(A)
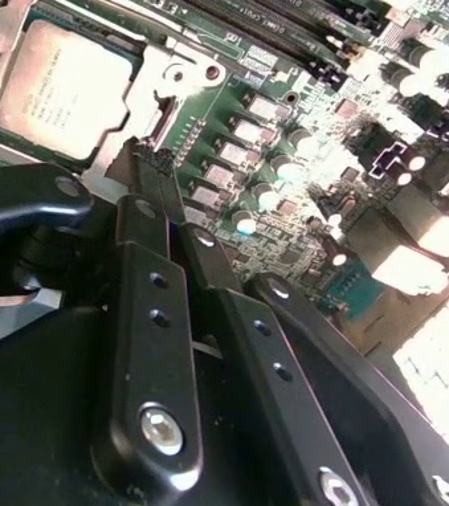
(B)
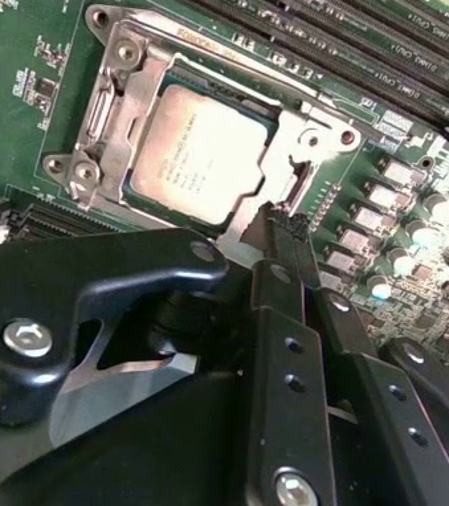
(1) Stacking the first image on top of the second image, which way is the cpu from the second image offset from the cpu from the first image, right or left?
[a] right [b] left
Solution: a
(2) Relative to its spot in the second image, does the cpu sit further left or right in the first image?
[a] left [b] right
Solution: a
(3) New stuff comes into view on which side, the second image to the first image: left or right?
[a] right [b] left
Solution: a
